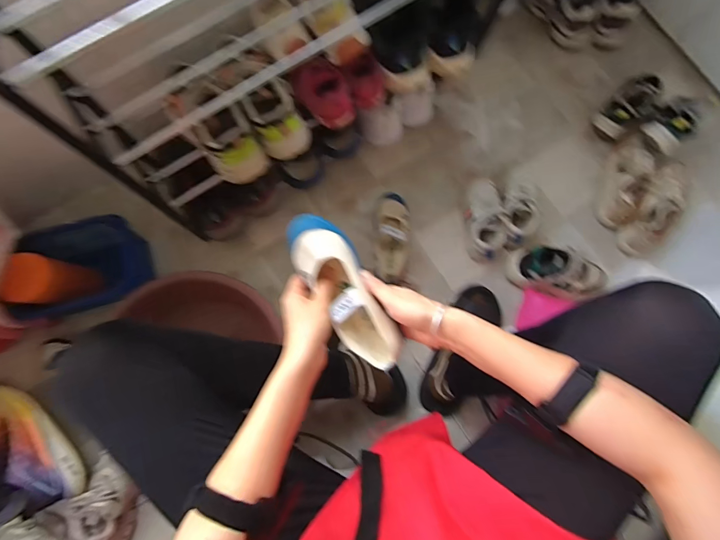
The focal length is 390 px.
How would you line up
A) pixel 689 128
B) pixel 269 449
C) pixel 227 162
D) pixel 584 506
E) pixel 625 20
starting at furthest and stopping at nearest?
pixel 625 20, pixel 689 128, pixel 227 162, pixel 584 506, pixel 269 449

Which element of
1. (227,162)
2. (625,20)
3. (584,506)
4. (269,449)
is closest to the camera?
(269,449)

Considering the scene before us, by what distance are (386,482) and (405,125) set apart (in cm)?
68.5

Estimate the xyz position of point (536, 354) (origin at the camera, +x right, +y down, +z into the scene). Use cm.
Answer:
(17.1, 8.2, 37.2)

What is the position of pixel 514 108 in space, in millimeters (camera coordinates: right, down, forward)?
(317, -331, 790)

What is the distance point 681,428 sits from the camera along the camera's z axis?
0.313m

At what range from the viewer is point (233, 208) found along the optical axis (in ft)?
2.491

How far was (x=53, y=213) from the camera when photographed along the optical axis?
0.840m

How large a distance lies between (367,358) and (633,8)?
912mm

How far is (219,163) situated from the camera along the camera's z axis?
61.4 centimetres

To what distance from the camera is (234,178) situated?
2.070 ft

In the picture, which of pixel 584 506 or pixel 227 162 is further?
pixel 227 162

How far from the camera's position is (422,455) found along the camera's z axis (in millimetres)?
497

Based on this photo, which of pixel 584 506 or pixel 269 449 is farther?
pixel 584 506

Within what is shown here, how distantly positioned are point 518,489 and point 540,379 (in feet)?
0.790

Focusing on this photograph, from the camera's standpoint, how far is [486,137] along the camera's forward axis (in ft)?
2.479

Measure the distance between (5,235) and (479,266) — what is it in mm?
841

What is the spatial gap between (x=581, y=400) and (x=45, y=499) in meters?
0.828

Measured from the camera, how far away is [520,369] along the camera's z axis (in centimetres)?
37.6

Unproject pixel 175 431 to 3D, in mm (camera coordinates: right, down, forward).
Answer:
(-215, 188, 448)

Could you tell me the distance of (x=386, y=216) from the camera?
31.53 inches

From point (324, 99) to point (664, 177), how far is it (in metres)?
0.695

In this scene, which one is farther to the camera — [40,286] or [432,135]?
[432,135]
